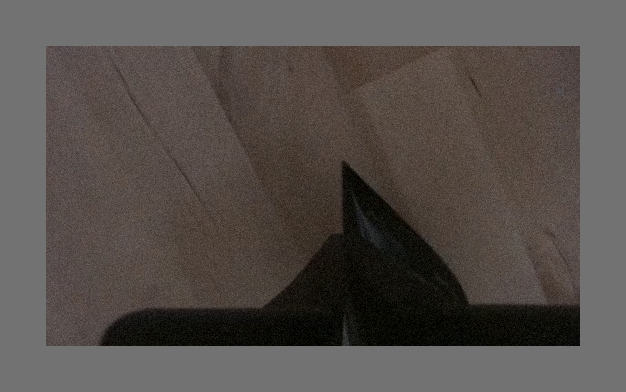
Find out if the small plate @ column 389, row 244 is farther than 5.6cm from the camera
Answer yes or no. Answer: Yes
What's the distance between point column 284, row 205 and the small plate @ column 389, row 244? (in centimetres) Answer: About 4.5cm, straight-line.
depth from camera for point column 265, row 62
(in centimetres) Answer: I'd say 11.8cm.
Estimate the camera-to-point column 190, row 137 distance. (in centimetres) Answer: Maybe 11.9cm.
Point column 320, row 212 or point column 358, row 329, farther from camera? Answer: Point column 320, row 212.
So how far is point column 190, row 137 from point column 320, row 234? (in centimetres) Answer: roughly 6.6cm
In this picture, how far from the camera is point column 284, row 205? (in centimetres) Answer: Close to 12.3cm.
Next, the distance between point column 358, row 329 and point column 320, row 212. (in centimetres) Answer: Roughly 5.0cm.
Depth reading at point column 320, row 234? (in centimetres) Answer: About 12.4cm from the camera.
